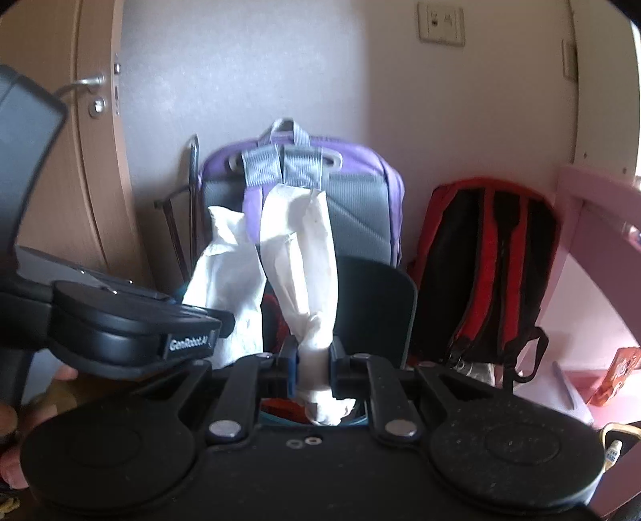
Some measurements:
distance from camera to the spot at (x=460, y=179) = 17 in
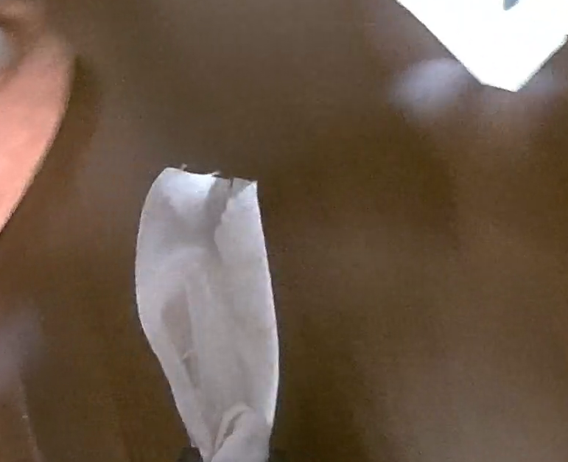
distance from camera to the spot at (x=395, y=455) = 8 in
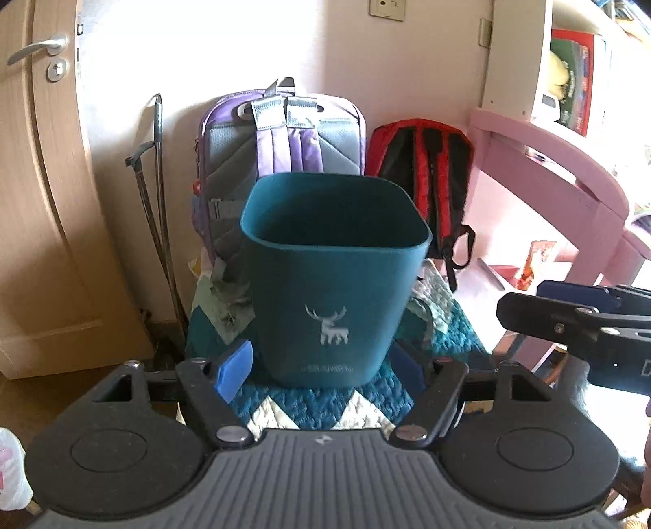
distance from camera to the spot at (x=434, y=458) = 2 in
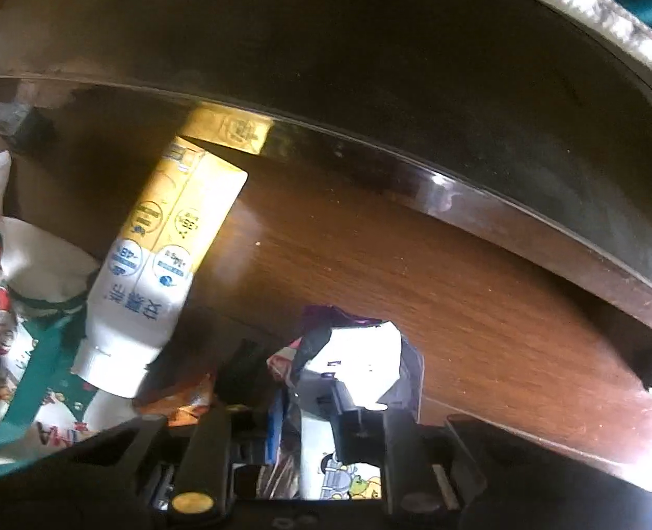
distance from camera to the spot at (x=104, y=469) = 2 in
